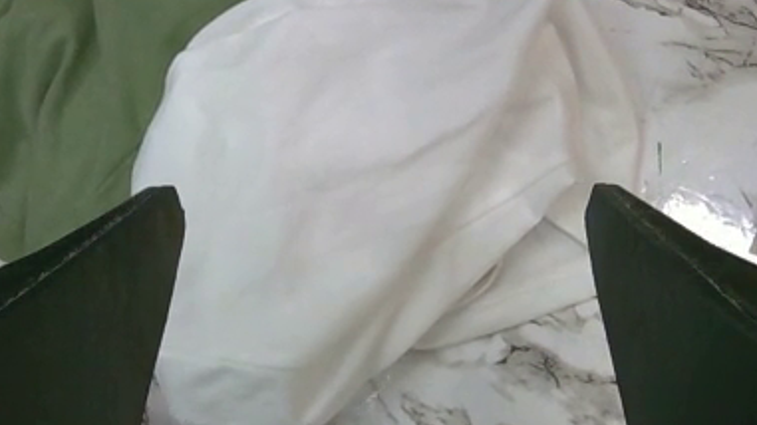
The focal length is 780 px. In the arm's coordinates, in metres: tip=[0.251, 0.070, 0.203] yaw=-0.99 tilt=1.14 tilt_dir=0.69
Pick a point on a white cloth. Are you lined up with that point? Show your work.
White cloth: pixel (382, 141)
Spot straight below the gripper: (500, 255)
Error right in the image ≈ -0.038 m
Error up in the image ≈ 0.042 m
Image right, in the arm's axes = (cos(yaw), sin(yaw)) = (cos(-0.99), sin(-0.99)) = (0.549, -0.836)
Image up, in the arm's axes = (-sin(yaw), cos(yaw)) = (0.836, 0.549)
Move = error right · image right + error up · image up = -0.038 · (0.549, -0.836) + 0.042 · (0.836, 0.549) = (0.014, 0.055) m
Goal = tip + move = (0.251, 0.070) + (0.014, 0.055) = (0.265, 0.125) m
Distance to move = √(0.014² + 0.055²) = 0.057 m
Lined up (within 0.02 m)? 0.057 ≥ 0.02, so no
